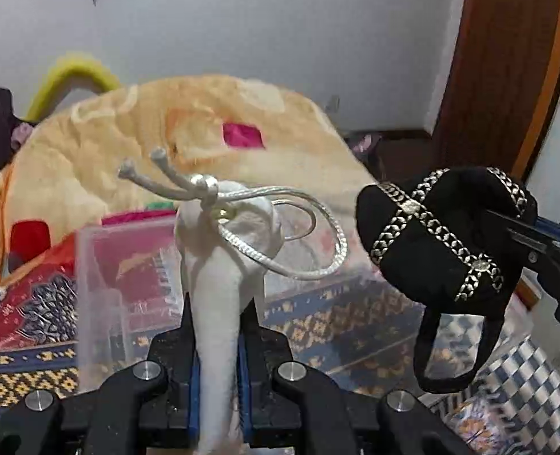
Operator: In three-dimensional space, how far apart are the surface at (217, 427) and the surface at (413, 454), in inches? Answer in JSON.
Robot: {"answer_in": 2.1}
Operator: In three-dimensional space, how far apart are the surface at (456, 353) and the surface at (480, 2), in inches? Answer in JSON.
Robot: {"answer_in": 87.3}
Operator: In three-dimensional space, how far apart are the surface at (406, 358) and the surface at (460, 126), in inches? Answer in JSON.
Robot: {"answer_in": 86.6}
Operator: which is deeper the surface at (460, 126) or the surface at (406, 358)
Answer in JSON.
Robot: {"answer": "surface at (460, 126)"}
